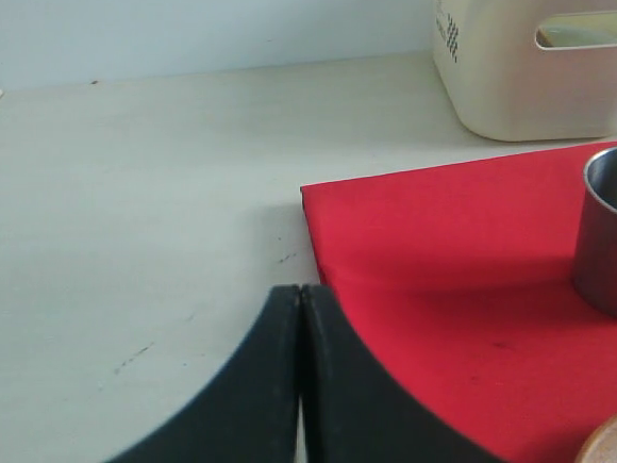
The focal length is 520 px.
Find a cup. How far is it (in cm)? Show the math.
Position in the image: (605, 271)
Edge pixels: (606, 150), (606, 312)
Span in pixels = 312 − 150 = 162 px
True span ≈ 9.2 cm
Distance = focal length × true span / span in pixels = 520 × 9.2 / 162 = 29.5 cm
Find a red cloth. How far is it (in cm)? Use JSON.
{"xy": [445, 261], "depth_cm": 34.7}
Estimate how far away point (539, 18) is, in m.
0.402
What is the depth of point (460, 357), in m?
0.289
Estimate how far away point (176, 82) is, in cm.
65.3
